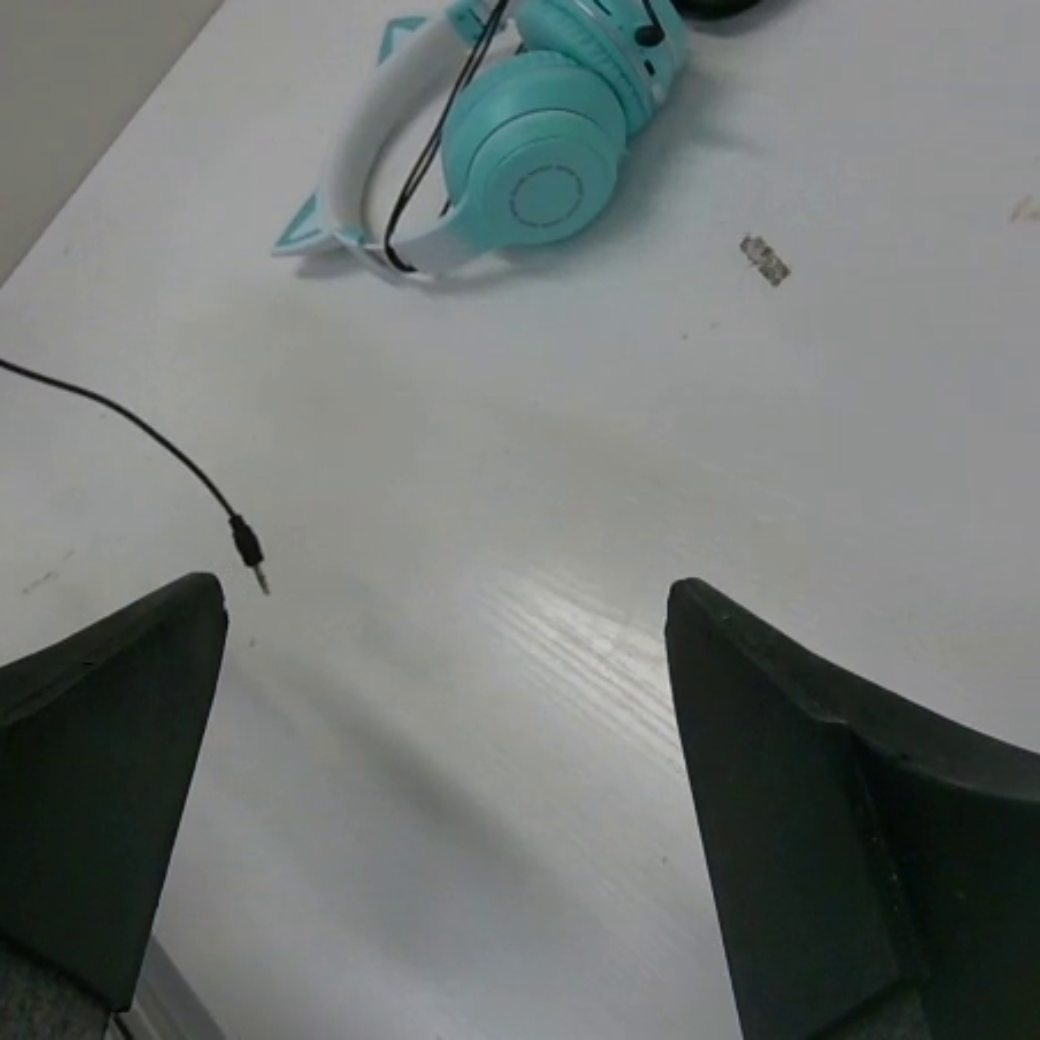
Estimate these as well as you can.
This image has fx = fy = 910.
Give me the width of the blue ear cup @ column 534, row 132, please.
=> 0.081 m
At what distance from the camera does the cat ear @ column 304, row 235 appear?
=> 0.499 m
